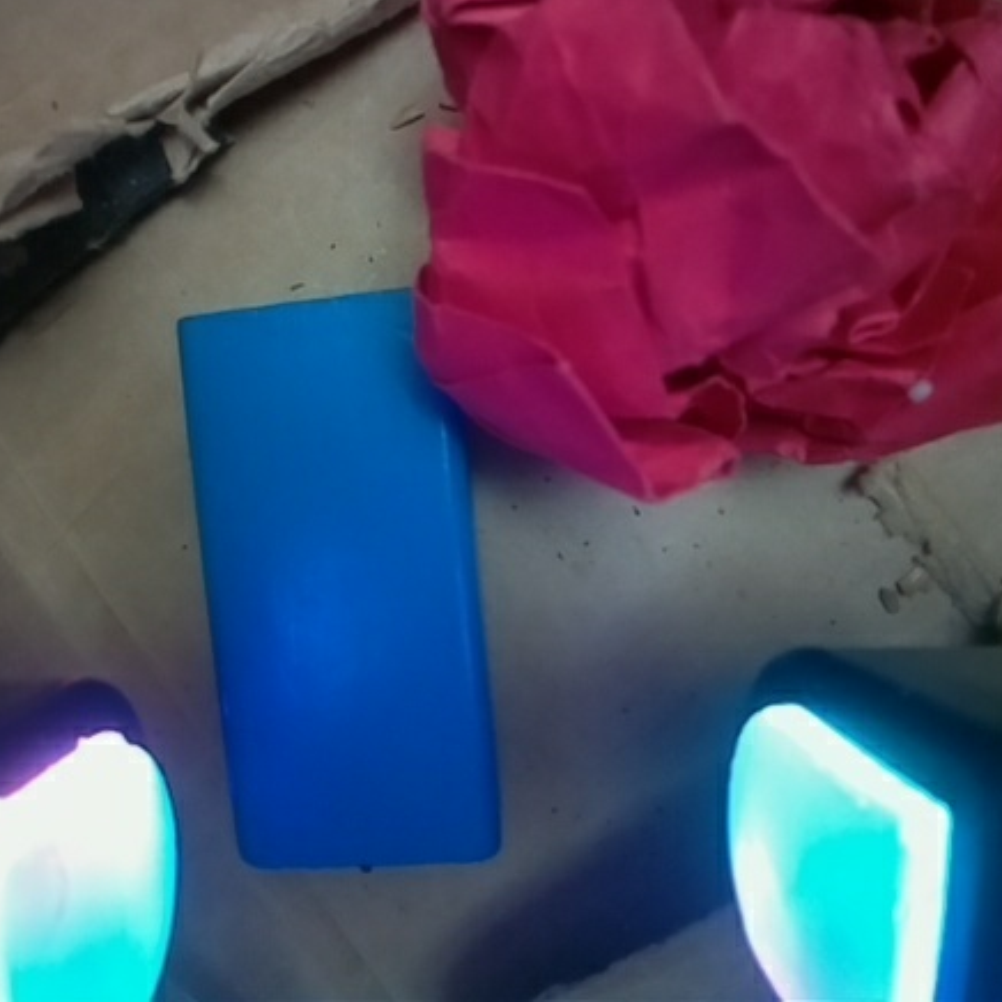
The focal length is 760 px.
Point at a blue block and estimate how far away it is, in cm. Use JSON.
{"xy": [327, 444], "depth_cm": 8.2}
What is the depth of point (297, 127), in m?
0.097
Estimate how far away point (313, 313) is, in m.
0.082
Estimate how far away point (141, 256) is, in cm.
10.0
